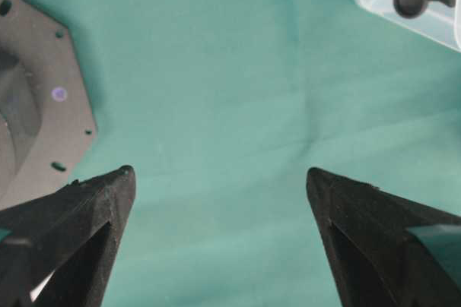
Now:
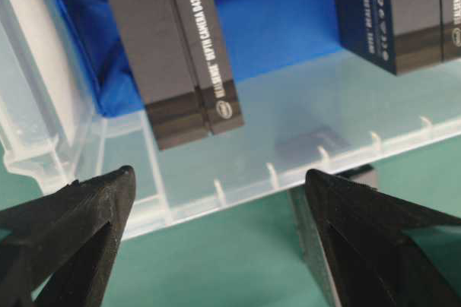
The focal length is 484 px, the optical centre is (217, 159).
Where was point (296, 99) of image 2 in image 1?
out of view
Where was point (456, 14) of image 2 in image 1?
out of view
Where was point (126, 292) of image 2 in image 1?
hidden
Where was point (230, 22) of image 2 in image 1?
out of view
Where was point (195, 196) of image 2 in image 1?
out of view
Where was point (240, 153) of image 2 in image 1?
out of view
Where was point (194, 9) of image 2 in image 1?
out of view
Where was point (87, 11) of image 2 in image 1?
out of view
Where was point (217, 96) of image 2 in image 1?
out of view
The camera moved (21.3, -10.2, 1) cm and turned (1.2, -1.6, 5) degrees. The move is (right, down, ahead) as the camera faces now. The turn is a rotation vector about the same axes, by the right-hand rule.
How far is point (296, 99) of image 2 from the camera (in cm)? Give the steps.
Same point in image 1: out of view, so can't triangulate
Estimated depth ≈ 33.6 cm
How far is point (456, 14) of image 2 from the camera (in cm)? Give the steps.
Same point in image 1: out of view, so can't triangulate
Estimated depth ≈ 28.4 cm
